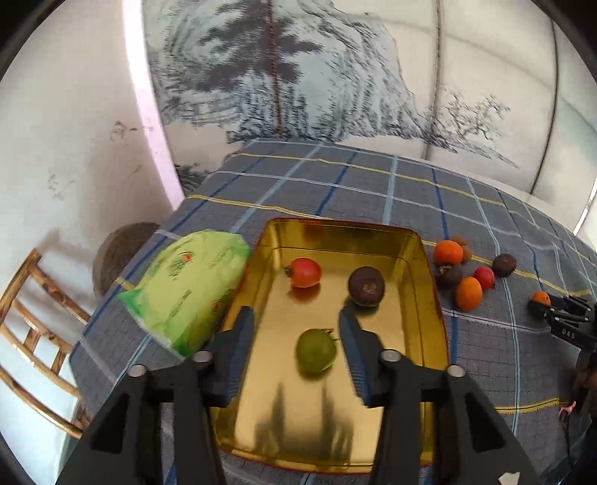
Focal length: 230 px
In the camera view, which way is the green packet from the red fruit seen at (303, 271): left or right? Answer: left
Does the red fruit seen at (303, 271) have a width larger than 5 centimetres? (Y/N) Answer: N
